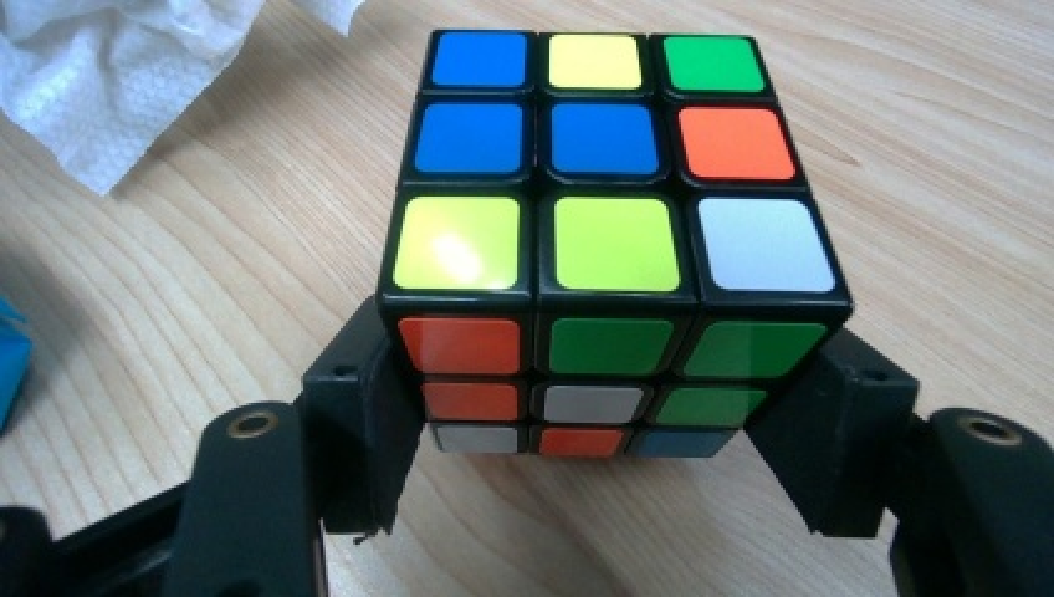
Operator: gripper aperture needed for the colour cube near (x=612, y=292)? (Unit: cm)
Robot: 5
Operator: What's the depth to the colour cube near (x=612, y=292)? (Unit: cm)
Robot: 6
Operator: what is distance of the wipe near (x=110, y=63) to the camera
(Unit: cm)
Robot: 16
